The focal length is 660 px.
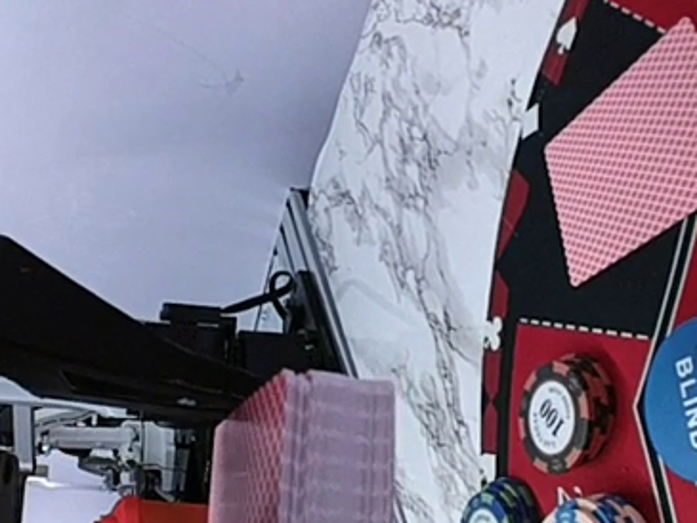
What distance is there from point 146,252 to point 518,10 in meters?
0.515

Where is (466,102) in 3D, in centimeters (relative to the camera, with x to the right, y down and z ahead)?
(6.2, -8.5, 33.8)

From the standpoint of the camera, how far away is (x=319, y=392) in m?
0.097

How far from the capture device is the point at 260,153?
645 mm

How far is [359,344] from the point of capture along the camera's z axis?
440mm

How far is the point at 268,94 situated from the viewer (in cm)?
60.6

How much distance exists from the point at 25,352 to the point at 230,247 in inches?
23.67

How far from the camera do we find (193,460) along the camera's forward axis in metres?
1.167

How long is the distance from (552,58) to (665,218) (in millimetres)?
101

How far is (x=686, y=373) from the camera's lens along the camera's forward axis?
0.175 m

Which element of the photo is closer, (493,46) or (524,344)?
(524,344)

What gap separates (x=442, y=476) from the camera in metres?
0.315

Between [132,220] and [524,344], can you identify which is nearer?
[524,344]

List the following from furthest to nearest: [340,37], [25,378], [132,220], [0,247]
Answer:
[132,220], [340,37], [25,378], [0,247]

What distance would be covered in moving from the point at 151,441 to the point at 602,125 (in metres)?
1.290

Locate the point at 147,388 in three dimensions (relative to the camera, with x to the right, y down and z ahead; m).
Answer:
(-0.043, 0.027, 0.134)

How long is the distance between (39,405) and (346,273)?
2.031ft

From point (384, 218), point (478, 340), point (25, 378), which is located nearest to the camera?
point (25, 378)

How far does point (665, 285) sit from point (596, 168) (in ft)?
0.188

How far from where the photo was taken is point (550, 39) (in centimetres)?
26.6

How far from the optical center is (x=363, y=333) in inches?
17.22

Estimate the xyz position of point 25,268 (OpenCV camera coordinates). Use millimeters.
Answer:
(-63, 1, 118)

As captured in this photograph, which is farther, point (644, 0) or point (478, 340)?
point (478, 340)
